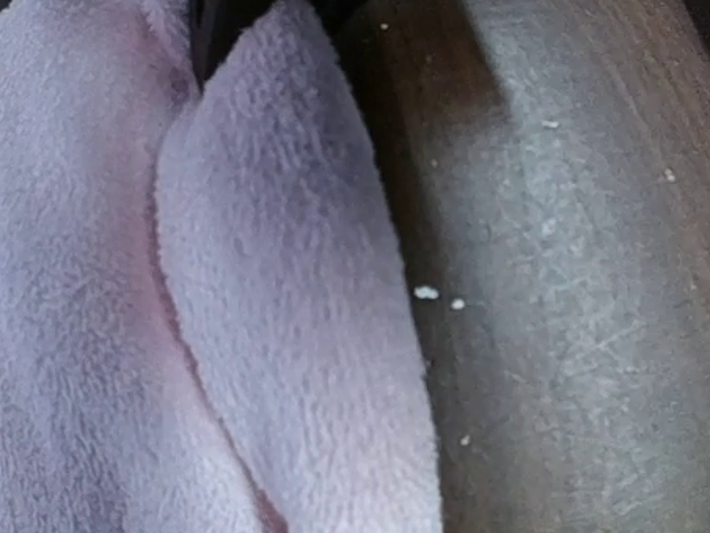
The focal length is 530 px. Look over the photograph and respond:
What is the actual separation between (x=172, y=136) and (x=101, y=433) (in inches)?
2.42

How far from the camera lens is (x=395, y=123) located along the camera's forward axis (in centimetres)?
12.0

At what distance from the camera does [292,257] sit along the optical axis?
79 millimetres

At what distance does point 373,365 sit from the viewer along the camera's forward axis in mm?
73

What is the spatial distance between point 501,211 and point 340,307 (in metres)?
0.055

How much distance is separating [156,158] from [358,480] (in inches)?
2.96

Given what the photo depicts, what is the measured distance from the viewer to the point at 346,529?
0.218ft

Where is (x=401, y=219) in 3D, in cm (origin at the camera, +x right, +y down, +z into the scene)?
(1.0, -1.0, 11.5)

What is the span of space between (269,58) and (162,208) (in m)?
0.035

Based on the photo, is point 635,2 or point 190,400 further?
point 635,2

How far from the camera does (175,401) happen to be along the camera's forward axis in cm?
9.3

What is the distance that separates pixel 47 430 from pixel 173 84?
7.9 centimetres

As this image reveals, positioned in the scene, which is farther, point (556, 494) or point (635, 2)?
point (635, 2)

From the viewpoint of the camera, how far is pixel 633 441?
0.103 meters

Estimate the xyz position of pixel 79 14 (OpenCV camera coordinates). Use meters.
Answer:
(-0.070, -0.065, 0.112)

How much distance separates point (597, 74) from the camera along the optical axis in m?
0.122

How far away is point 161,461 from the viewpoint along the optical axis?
0.092 meters

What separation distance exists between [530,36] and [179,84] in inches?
3.44

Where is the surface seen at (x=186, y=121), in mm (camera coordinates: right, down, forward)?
(-33, -29, 98)

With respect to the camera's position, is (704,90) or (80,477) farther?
(704,90)

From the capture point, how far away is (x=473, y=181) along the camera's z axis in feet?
0.381
